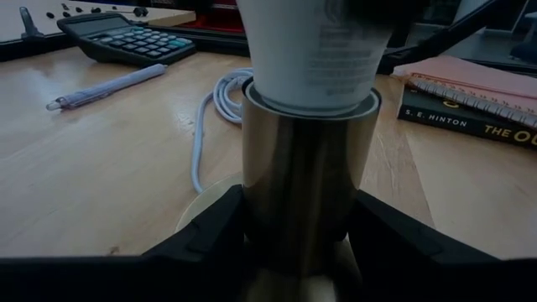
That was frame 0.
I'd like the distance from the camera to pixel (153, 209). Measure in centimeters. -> 16.3 cm.
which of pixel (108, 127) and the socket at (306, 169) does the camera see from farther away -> Pixel (108, 127).
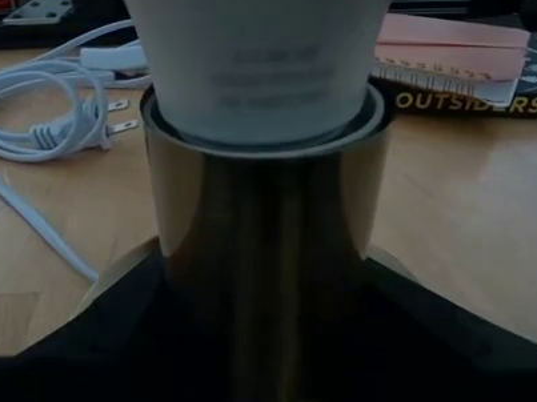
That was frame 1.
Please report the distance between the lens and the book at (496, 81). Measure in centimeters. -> 24.4 cm.
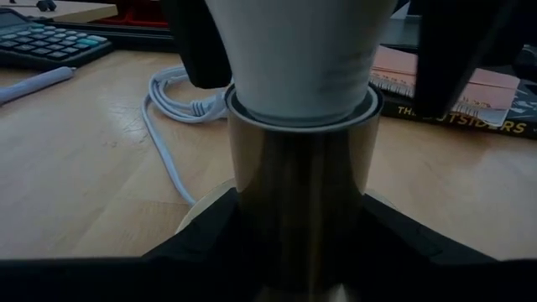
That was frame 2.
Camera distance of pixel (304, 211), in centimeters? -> 6.9 cm.
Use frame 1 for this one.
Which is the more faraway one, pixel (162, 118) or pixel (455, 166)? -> Pixel (455, 166).
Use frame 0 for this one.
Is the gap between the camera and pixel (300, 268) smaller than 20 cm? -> Yes.
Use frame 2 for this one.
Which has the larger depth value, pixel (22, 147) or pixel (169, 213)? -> Pixel (22, 147).
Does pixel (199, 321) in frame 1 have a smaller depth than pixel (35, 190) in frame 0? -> Yes.
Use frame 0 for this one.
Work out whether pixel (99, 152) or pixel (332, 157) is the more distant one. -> Pixel (99, 152).
